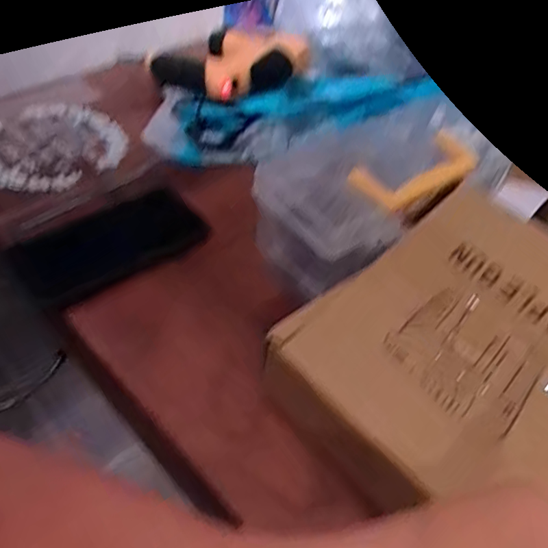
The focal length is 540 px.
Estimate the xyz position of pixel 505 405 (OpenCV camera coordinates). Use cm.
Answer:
(12.8, 7.3, 29.7)

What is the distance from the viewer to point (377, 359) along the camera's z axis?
1.053 feet

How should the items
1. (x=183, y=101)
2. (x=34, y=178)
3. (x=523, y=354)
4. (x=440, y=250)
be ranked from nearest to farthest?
1. (x=523, y=354)
2. (x=440, y=250)
3. (x=34, y=178)
4. (x=183, y=101)

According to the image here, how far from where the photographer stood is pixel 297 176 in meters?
0.444

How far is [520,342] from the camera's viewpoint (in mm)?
317

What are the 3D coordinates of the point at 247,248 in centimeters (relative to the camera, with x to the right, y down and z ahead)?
(-2.4, -2.3, 49.8)

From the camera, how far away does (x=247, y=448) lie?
0.347 metres

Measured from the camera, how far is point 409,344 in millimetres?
325

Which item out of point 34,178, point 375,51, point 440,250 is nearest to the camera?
point 440,250

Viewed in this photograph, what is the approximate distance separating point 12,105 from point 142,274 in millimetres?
338

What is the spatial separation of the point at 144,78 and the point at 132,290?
360mm

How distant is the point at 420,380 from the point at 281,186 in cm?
19.7

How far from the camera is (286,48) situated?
0.641 m

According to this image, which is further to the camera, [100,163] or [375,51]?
[375,51]

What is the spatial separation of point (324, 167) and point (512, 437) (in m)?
0.265

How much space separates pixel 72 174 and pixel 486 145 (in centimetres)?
39.9

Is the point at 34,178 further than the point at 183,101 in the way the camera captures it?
No

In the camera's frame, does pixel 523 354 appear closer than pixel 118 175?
Yes

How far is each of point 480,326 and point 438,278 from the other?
0.040 meters

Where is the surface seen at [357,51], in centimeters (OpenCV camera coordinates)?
(10.7, -28.4, 68.9)

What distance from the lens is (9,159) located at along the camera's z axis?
0.551m

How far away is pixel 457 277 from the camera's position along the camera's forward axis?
345 mm

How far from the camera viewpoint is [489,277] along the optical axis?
343mm
